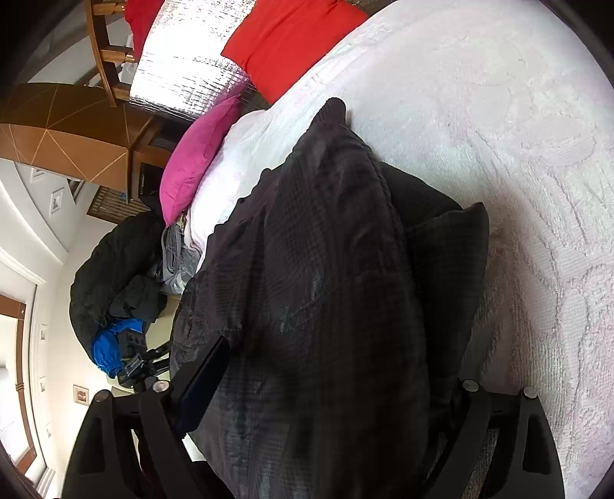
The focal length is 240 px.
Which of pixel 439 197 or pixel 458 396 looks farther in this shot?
pixel 439 197

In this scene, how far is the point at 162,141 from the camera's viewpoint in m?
0.807

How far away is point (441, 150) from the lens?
11.5cm

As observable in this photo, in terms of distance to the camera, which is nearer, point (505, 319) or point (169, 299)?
point (505, 319)

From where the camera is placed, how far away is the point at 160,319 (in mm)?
775

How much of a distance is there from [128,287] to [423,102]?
0.956 meters

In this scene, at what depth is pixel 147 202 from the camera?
0.854 m

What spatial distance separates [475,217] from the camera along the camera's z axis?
0.075m

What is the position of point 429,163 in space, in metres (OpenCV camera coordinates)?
(0.073, -0.066, 0.121)

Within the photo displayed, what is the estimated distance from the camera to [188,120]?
79.0cm

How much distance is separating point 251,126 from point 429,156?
0.535m

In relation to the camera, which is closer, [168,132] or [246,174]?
[246,174]

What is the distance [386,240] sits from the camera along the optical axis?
0.278ft

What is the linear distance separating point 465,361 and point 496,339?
0.058 feet

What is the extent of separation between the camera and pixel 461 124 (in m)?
0.105

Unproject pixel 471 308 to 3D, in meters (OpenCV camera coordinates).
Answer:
(0.060, 0.014, 0.073)

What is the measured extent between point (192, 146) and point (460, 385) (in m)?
0.692
